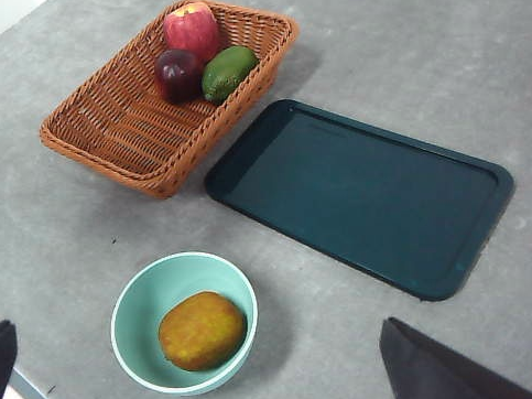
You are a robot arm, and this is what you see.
Question: What side-to-side motion aligns the claw with the tray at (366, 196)? Roughly is fine.
Answer: Right: 16 centimeters.

Question: How far should the hand move laterally to line up with the bowl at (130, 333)? Roughly is fine.
Answer: Left: 6 centimeters.

Question: how much distance between gripper fingers and the whole golden fruit
Roughly is fine.
Answer: ~28 centimeters.

Question: how far is the bowl in front of gripper along the direction its pointing
Roughly is fine.
Answer: ~25 centimeters.

Question: how far do I still have to push forward to be even with the tray
Roughly is fine.
Answer: ~36 centimeters.

